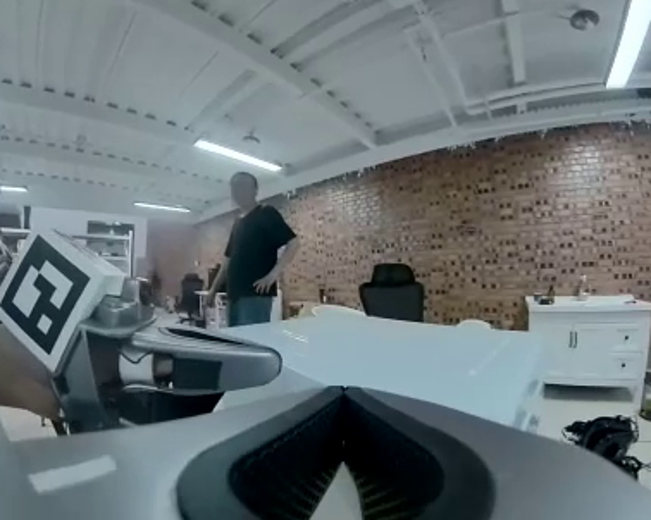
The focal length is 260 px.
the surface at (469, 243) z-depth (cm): 244
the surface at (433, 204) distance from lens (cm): 270
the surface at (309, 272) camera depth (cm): 391
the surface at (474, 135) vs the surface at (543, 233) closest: surface at (543, 233)
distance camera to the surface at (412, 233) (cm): 286
